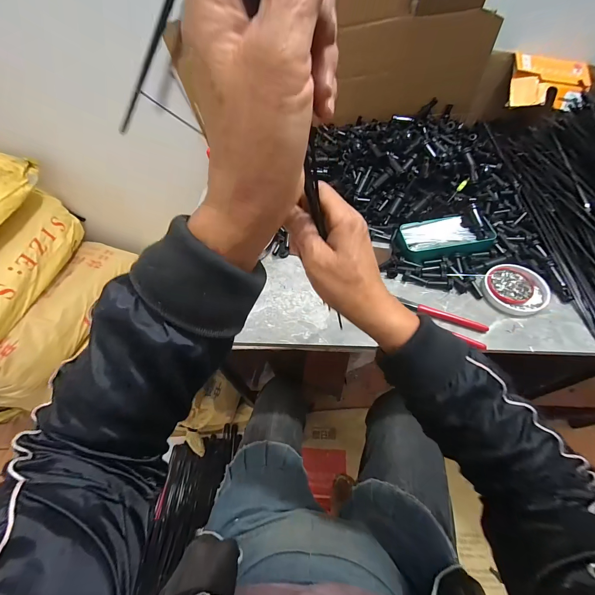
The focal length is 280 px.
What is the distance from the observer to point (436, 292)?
47.5 centimetres

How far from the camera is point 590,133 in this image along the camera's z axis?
52.6 centimetres

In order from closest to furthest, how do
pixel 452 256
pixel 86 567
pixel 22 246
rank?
pixel 86 567, pixel 452 256, pixel 22 246

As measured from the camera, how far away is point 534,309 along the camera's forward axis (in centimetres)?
44.1

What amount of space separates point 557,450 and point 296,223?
0.279 m

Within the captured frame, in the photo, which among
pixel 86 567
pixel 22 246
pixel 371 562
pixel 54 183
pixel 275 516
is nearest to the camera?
pixel 86 567

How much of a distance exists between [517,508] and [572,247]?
47.0cm

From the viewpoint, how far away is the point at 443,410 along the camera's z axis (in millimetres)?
229

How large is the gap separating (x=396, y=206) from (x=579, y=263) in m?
0.309

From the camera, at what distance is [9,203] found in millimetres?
827

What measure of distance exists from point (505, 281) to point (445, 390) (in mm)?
347

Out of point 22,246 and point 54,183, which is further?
point 54,183

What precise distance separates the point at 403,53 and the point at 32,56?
1365mm

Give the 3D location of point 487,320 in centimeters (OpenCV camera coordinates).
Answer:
(29.6, 3.6, 44.2)

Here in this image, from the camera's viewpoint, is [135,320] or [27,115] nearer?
[135,320]

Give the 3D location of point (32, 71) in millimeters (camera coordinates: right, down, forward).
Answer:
(-1012, -863, 1085)

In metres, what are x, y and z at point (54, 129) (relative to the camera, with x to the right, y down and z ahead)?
(-1.022, -0.708, 1.194)

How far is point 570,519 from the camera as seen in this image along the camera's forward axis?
7.73 inches

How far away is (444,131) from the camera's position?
2.166 feet

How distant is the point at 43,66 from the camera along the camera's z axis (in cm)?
110.4

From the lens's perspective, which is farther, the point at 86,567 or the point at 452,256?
the point at 452,256

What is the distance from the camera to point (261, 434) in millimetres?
573

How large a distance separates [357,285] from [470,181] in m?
0.507
